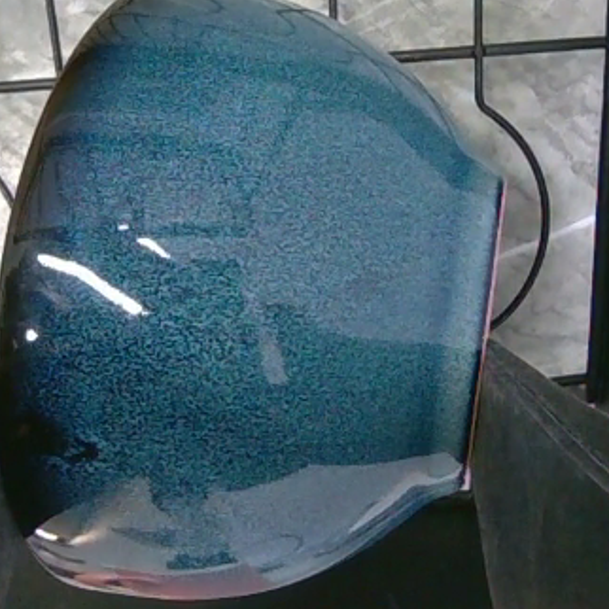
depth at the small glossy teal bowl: 4.5in
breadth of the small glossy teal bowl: 2.9in
